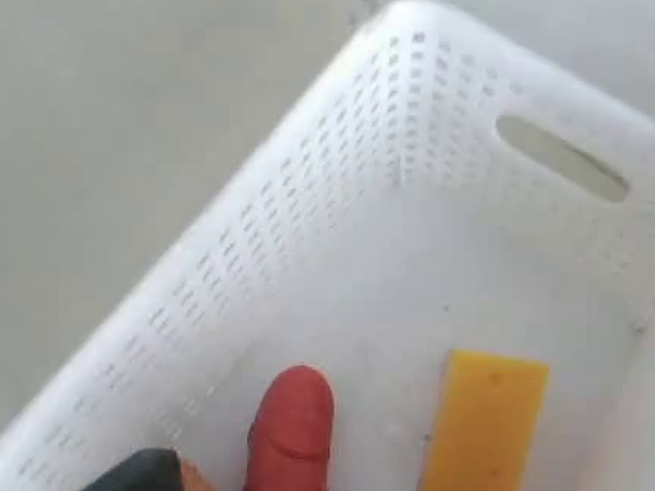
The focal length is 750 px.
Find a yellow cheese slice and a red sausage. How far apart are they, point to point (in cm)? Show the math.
Yellow cheese slice: pixel (480, 447), depth ≈ 25.1 cm
Red sausage: pixel (290, 470), depth ≈ 24.6 cm
Difference across the image ≈ 6.3 cm
Depth difference = 25.1 - 24.6 = 0.5 cm
Total distance = √(difference across the image² + depth difference²) = √(6.3² + 0.5²) = 6.3 cm
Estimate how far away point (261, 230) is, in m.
0.242
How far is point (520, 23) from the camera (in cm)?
31.1
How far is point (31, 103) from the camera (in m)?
0.323
